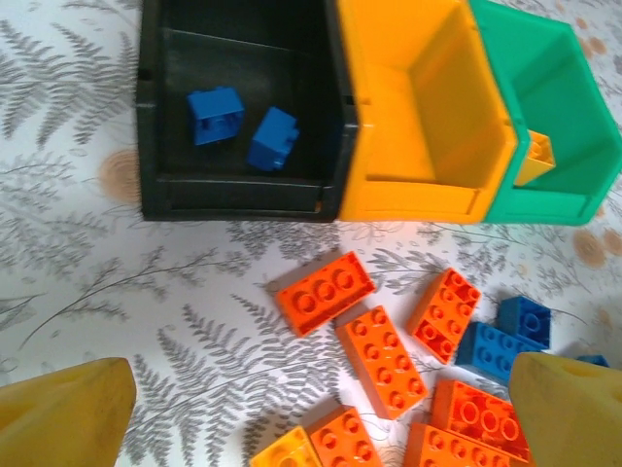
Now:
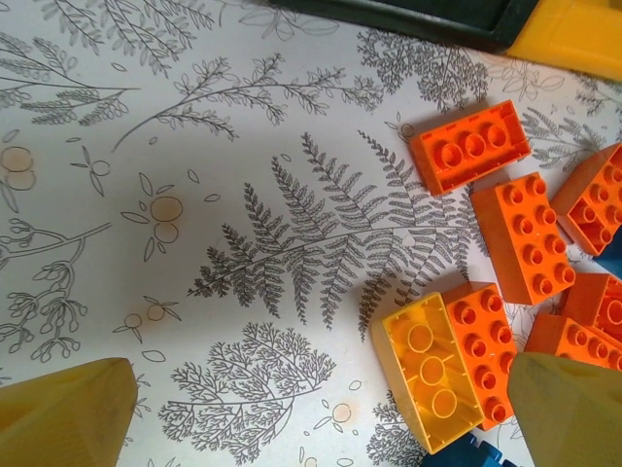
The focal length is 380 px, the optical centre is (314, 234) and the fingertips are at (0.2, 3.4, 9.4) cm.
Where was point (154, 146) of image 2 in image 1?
[56, 338]
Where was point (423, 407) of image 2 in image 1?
out of view
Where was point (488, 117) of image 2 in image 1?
[338, 265]
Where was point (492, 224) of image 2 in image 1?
[352, 353]
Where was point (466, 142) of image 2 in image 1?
[319, 290]
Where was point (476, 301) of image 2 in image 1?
[339, 425]
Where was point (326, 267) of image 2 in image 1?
[209, 415]
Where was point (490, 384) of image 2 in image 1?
out of view
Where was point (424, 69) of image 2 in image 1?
[284, 235]
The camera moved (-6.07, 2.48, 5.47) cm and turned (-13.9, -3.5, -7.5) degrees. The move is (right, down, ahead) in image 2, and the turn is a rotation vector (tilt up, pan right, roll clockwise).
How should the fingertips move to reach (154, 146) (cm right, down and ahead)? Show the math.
Same point in image 1: (56, 338)
Lens distortion: small
With the camera's turn undone = (56, 338) rotated by (13.9, 3.5, 7.5) degrees = (90, 211)
Shift in y = 211 - 146 = 65 px
Pixels from centre = 211 - 234 = -23 px
Depth = (focal length * move down - pixels from centre * move ahead) / shift = (380 * 2.48 - (-23) * 5.47) / 65 = (942.4 - (-125.81)) / 65 = 1068.21 / 65 = 16.4 cm
Right of the camera = (x - centre x) * depth / focal length = (154 - 314) * 16.4 / 380 = -6.9 cm
Down from the camera = (y - centre y) * depth / focal length = (146 - 234) * 16.4 / 380 = -3.8 cm
Offset = (right, down, depth) - fingertips = (-6.9, -3.8, 16.4) - (0.2, 3.4, 9.4) = (-7.1, -7.2, 7.0) cm
Would the fingertips close on that exact spot? no
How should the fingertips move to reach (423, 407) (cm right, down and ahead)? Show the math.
Same point in image 1: out of view, so can't triangulate
Depth by eye ≈ 16.8 cm
Right of the camera = (x - centre x) * depth / focal length = (423 - 314) * 16.8 / 380 = 4.8 cm
Down from the camera = (y - centre y) * depth / focal length = (407 - 234) * 16.8 / 380 = 7.6 cm
Offset = (right, down, depth) - fingertips = (4.8, 7.6, 16.8) - (0.2, 3.4, 9.4) = (4.6, 4.2, 7.4) cm
Would the fingertips close on that exact spot? no
